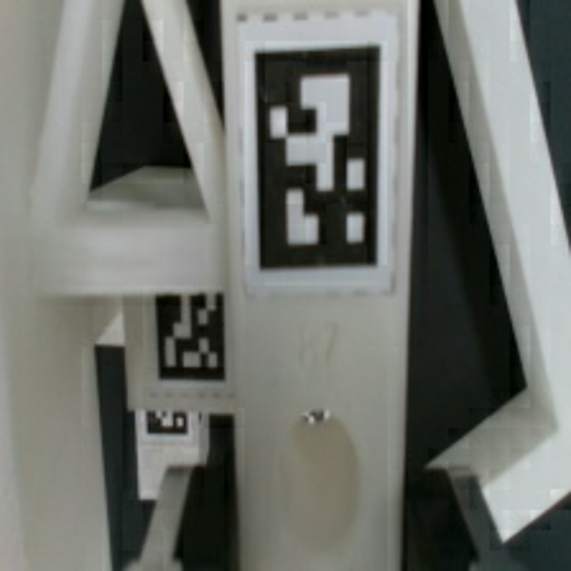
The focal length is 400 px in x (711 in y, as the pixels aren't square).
[request] i need the depth for the point at <470, 133>
(Unit: cm) Leave out the unit.
[reply] 19.9
[request] Work out how far the point at <156, 80> is from the point at <182, 347>. (Unit: cm) Leave out the unit.
[reply] 11.6
[request] what depth is the point at <156, 80> at
(Unit: cm) Leave out the unit.
[reply] 20.5
[request] Estimate depth: the point at <477, 118>. (Unit: cm) Leave out the unit.
[reply] 18.3
